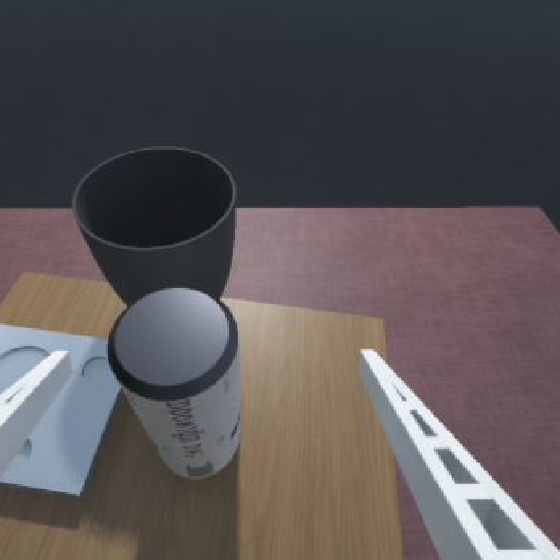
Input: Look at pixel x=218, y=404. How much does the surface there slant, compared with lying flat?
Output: 90 deg
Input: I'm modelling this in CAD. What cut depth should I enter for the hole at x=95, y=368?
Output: 3 millimetres
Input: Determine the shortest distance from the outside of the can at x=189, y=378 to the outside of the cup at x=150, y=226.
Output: 38 millimetres
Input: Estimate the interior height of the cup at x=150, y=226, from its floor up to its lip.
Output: 113 millimetres
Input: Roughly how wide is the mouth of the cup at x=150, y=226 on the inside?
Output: 95 millimetres
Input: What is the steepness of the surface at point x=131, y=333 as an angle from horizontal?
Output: 0 deg
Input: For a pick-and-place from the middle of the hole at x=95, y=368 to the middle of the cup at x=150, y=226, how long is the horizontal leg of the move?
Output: 84 millimetres
